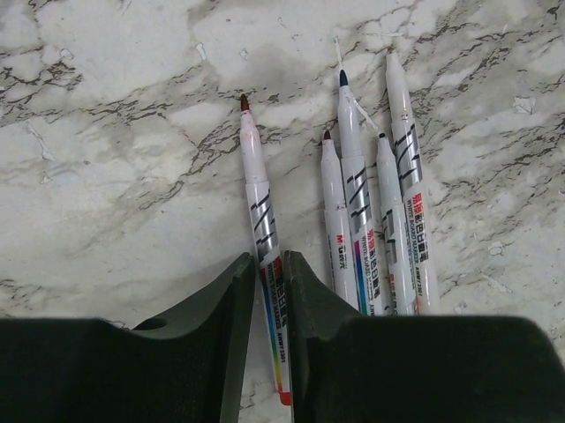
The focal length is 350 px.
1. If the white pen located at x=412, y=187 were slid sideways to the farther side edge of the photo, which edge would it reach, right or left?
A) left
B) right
A) left
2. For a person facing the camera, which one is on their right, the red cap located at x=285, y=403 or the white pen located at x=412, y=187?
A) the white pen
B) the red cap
B) the red cap
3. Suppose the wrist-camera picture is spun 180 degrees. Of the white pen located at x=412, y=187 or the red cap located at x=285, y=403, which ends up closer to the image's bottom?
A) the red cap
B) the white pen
B) the white pen
